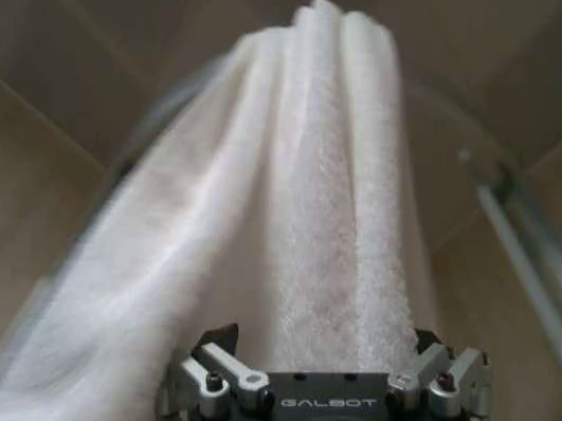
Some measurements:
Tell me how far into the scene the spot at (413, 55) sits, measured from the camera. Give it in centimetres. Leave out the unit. 83.6
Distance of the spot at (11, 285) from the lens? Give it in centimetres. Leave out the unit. 75.3
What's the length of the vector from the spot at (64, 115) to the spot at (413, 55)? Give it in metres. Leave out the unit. 0.922
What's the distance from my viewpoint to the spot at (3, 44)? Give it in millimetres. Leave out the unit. 896
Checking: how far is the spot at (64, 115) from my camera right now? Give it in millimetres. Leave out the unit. 964
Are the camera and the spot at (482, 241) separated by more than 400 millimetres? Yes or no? yes
